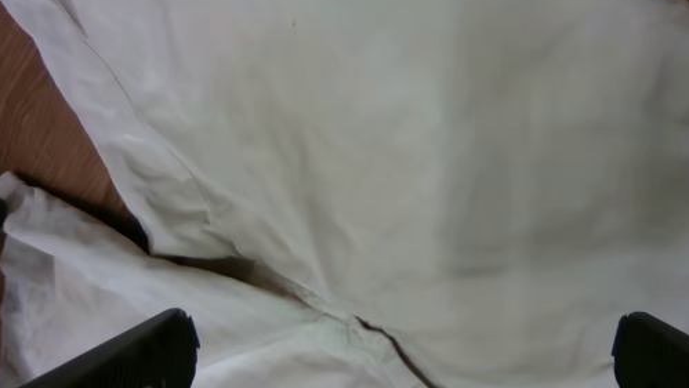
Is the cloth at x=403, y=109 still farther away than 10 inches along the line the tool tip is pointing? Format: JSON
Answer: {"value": false}
